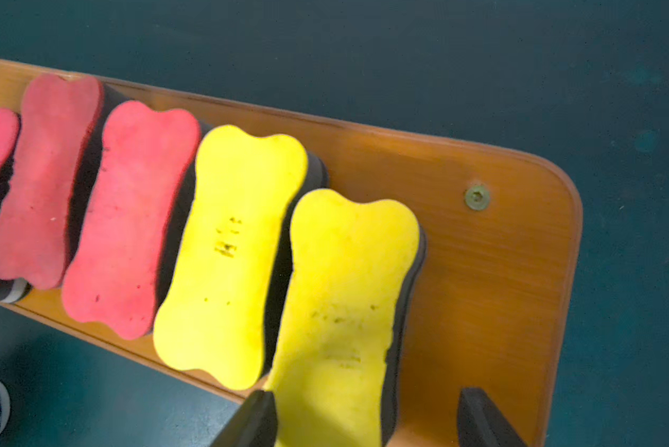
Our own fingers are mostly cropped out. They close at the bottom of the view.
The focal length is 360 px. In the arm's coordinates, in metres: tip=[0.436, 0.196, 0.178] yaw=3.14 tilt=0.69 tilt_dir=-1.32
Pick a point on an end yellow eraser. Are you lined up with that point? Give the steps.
End yellow eraser: pixel (345, 321)
Going straight down, the gripper lands at: (372, 420)
Gap right in the image ≈ -0.006 m
Gap up in the image ≈ 0.024 m
Image right, in the arm's axes = (cos(yaw), sin(yaw)) = (cos(3.14), sin(3.14)) = (-1.000, 0.002)
Image up, in the arm's axes = (-sin(yaw), cos(yaw)) = (-0.002, -1.000)
Move = gap right × image right + gap up × image up = -0.006 × (-1.000, 0.002) + 0.024 × (-0.002, -1.000) = (0.006, -0.024) m
New position = tip + move = (0.436, 0.196) + (0.006, -0.024) = (0.442, 0.172) m
Distance to move = √(0.006² + (-0.024)²) = 0.025 m
Lined up (within 0.02 m)? 0.025 ≥ 0.02, so no
